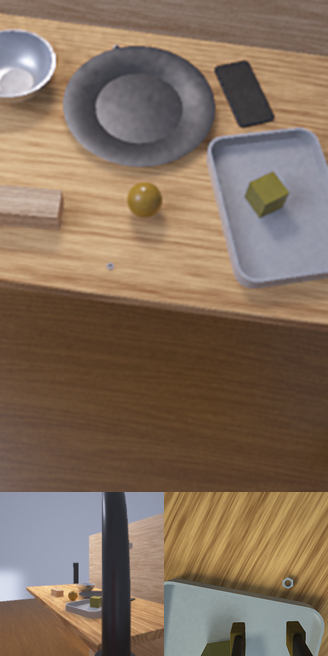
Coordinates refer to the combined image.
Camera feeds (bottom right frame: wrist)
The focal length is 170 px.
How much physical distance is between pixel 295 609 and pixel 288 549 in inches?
3.88

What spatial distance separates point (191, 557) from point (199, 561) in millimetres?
15

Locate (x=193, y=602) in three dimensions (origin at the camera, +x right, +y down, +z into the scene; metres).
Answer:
(-0.086, 0.047, 0.277)

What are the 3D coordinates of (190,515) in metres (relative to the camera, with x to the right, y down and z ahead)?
(-0.086, -0.091, 0.263)

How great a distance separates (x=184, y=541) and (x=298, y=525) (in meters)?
0.181

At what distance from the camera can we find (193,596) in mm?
276

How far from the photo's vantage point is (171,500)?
262 millimetres

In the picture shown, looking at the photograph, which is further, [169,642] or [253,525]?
[169,642]

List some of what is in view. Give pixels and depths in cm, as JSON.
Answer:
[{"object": "nut", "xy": [290, 585], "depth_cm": 26.4}, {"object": "tray", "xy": [214, 616], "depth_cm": 27.9}]

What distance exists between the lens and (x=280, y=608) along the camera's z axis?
10.71 inches

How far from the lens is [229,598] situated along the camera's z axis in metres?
0.274

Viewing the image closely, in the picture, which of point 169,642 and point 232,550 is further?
point 169,642

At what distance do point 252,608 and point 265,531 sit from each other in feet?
0.408

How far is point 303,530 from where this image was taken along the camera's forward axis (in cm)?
25.9

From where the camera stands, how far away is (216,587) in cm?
26.1

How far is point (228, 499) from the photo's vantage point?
258mm

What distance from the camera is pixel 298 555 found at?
0.864 ft
